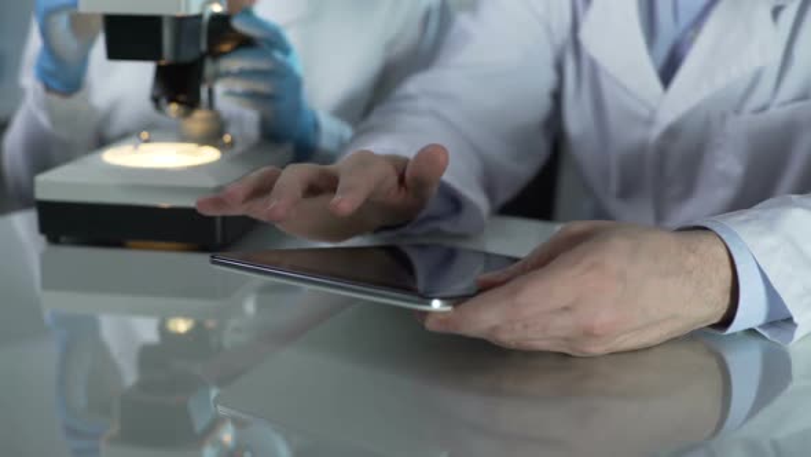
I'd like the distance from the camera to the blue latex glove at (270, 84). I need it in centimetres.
140.5cm
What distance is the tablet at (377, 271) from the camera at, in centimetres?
90.0cm
